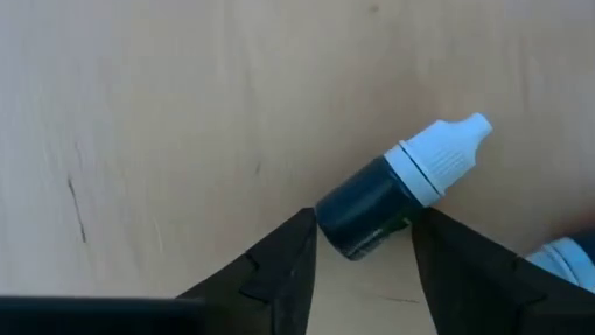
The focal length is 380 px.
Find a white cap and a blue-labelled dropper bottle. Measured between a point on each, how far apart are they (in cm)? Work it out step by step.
White cap: pixel (429, 160), depth ≈ 8.4 cm
Blue-labelled dropper bottle: pixel (376, 204), depth ≈ 8.6 cm
Gap across the image ≈ 1.5 cm
Depth gap = 8.6 − 8.4 = 0.2 cm
Total distance = √(gap across the image² + depth gap²) = √(1.5² + 0.2²) = 1.5 cm
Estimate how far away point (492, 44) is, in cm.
9.5
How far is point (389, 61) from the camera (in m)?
0.099
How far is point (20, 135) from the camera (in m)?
0.116
